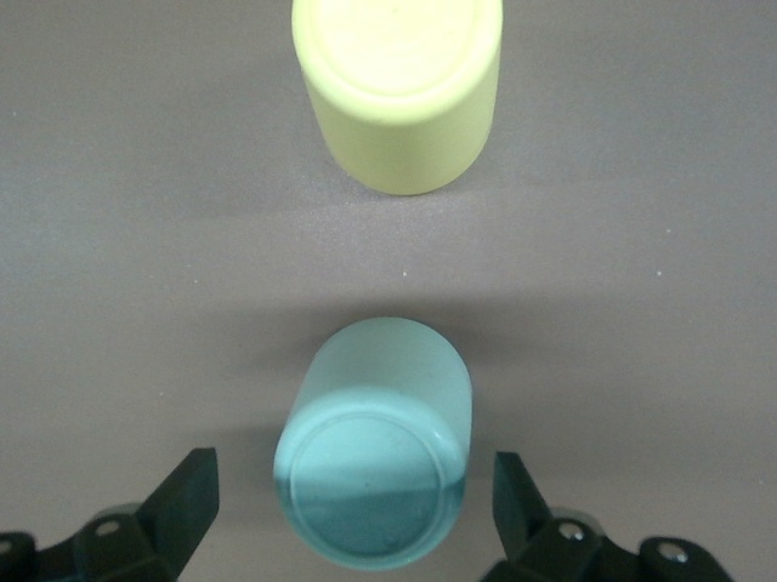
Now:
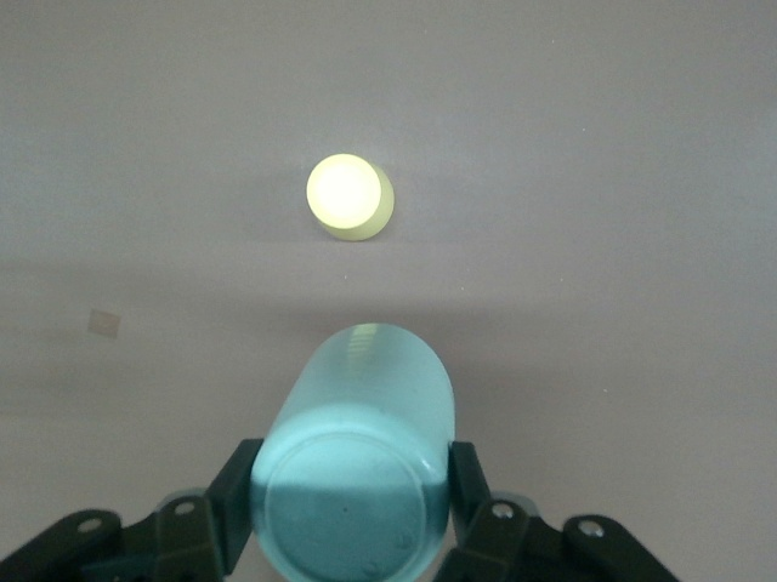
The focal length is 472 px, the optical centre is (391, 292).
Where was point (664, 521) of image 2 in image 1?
out of view
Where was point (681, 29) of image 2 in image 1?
out of view
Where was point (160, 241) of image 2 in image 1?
[27, 242]
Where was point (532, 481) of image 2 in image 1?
out of view
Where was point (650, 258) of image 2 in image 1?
out of view
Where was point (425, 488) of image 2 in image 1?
moved
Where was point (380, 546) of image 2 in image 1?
moved
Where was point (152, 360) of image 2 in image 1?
[34, 481]
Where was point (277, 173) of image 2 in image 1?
[244, 75]
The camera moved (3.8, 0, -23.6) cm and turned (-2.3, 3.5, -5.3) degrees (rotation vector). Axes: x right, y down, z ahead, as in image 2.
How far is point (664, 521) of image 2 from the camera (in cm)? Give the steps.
In image 1: out of view, so can't triangulate
Depth by eye: about 47.0 cm
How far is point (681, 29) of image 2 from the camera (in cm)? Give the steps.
In image 1: out of view, so can't triangulate
Depth by eye: about 41.6 cm
